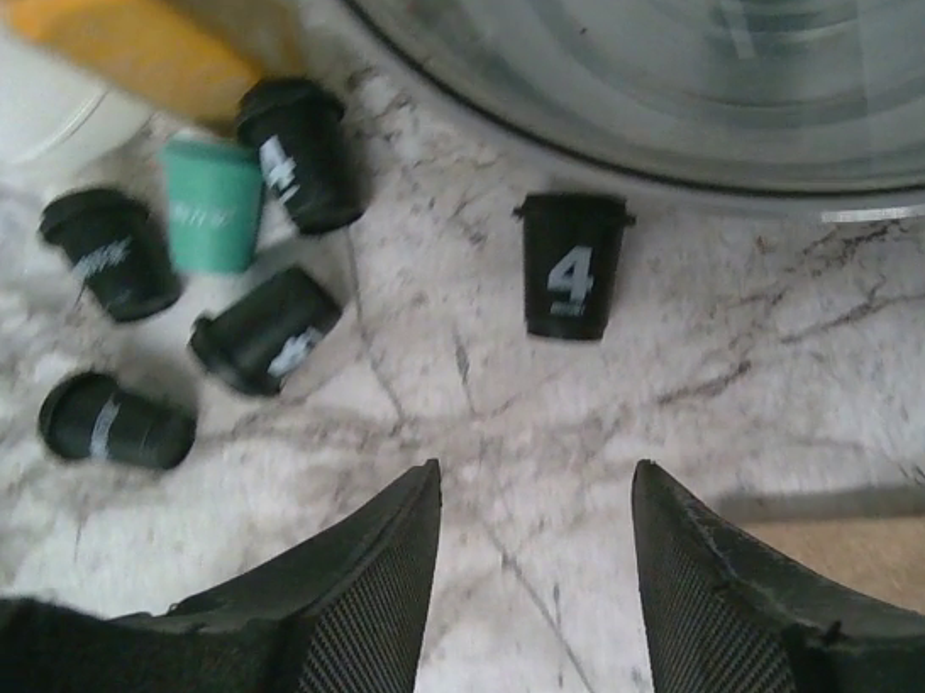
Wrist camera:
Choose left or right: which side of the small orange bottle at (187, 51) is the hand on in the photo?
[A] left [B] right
B
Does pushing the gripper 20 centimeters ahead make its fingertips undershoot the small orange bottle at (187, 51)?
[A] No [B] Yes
A
